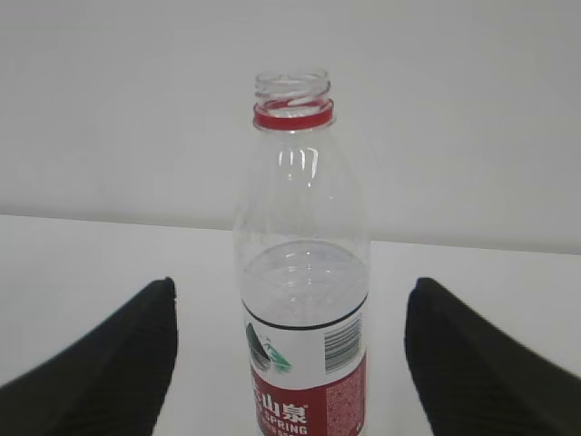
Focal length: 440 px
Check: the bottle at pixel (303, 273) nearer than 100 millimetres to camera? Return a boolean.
false
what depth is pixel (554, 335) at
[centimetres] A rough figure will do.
33 centimetres, roughly.
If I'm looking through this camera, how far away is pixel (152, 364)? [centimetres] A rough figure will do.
Depth: 10 centimetres.
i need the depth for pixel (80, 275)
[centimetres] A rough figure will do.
Roughly 43 centimetres.
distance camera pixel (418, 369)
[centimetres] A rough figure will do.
I'd estimate 11 centimetres.
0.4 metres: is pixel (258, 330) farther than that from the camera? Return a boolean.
false
